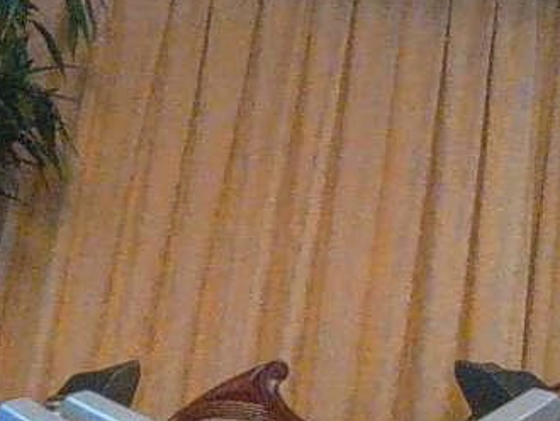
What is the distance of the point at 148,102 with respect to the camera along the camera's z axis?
8.032ft

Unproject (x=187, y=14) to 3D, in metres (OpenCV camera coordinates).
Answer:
(-0.346, -0.732, 2.495)

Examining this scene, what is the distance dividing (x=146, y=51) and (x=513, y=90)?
4.355 ft

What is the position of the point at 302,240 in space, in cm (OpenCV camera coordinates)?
(7.9, 10.3, 233.2)

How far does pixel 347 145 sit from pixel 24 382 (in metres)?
1.40

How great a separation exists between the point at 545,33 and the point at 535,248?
2.568ft

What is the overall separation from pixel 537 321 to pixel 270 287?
0.92m

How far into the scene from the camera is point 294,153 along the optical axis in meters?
2.39

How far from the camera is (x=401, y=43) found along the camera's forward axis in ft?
8.00

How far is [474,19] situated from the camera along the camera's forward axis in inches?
95.86

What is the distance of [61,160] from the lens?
239.4 centimetres

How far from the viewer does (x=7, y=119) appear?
1.77m

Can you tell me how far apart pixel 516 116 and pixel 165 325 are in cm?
142.7

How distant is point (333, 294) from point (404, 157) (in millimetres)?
544

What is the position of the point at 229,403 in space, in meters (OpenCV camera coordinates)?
(-0.132, 0.508, 1.755)

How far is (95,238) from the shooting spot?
93.91 inches

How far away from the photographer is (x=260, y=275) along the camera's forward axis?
2.32m

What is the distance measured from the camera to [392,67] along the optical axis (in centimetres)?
242.2
